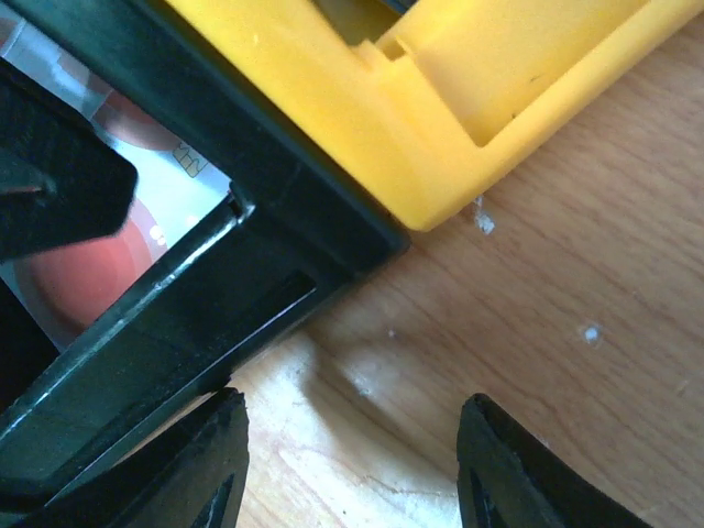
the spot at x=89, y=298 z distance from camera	4.6 in
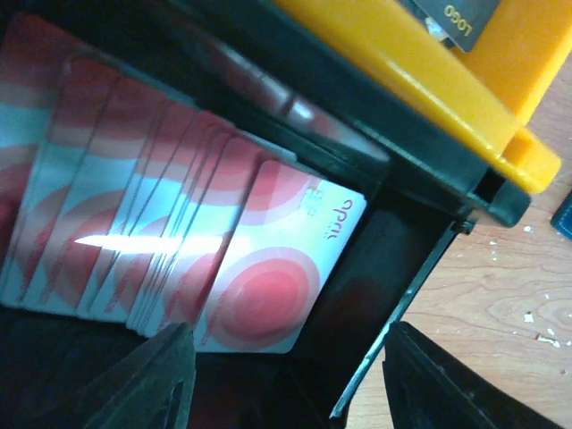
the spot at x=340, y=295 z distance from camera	6.1 in
